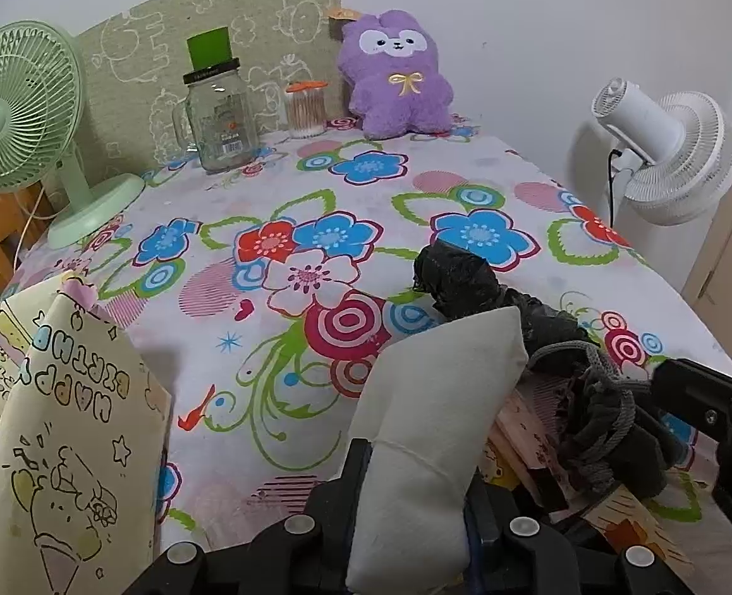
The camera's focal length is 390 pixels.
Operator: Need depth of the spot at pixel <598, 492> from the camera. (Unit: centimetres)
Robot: About 11.6 cm
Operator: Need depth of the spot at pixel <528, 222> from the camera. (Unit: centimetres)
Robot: About 29.2 cm
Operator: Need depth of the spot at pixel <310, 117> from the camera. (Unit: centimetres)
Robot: About 49.8 cm
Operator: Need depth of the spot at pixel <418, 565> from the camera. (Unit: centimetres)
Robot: About 6.4 cm
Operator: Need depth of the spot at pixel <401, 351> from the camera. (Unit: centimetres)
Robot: About 11.4 cm
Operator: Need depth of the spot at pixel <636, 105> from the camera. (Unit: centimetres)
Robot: About 45.4 cm
